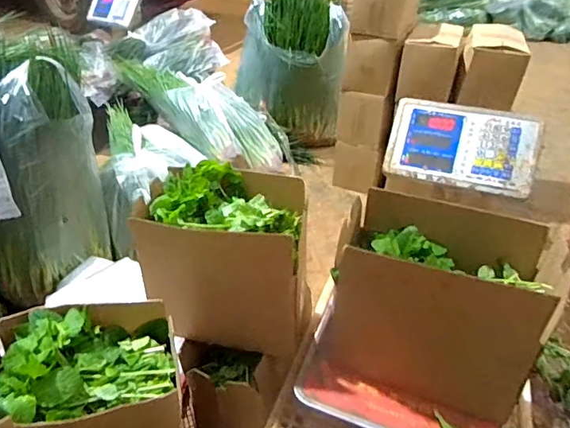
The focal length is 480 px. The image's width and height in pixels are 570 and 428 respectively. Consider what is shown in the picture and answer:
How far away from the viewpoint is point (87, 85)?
1.71 meters

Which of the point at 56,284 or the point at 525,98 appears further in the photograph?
the point at 525,98

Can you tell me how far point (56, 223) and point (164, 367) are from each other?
0.49 metres

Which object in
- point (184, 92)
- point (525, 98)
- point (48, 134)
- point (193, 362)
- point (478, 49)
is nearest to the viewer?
point (193, 362)

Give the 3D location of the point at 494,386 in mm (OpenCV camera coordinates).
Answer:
(273, 226, 667)

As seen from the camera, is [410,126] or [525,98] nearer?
[410,126]

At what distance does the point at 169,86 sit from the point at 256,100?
0.34m

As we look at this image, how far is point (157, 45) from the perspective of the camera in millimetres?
1806

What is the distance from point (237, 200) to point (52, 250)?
1.679 ft

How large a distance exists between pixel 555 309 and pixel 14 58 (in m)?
1.02

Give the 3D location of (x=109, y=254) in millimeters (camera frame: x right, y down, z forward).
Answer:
(-446, 101, 1175)

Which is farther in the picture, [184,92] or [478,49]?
[184,92]

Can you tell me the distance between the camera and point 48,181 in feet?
3.14

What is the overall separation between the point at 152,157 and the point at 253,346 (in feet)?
2.28

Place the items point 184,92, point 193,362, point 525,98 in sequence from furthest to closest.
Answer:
point 525,98
point 184,92
point 193,362

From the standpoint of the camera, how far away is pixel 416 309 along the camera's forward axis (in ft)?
2.21

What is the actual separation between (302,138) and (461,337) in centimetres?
126.7

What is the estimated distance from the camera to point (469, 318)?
0.63 meters

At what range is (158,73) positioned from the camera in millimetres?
1543

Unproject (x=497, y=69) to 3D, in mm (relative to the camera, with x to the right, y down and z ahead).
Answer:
(561, -387, 1331)

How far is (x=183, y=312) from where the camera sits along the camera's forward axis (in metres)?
0.80

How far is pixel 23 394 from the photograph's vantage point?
0.55 meters

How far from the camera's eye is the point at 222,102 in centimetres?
151.1
